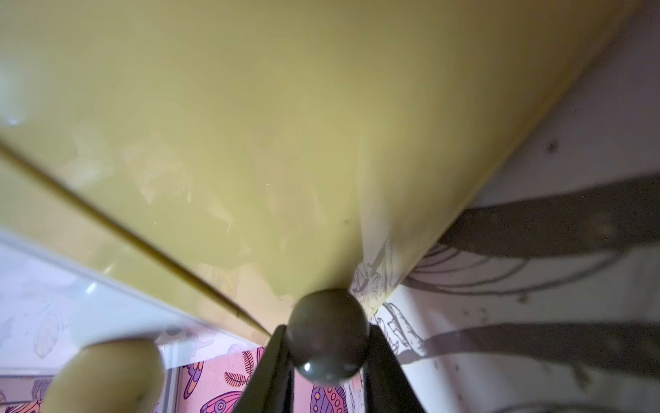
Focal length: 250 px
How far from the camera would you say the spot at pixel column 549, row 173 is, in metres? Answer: It's roughly 0.039 m from the lens.
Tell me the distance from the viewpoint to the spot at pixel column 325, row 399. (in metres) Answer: I'd say 0.586 m.
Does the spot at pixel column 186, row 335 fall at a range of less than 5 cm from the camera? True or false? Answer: false
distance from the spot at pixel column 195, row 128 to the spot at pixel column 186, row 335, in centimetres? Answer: 8.6 cm or so.
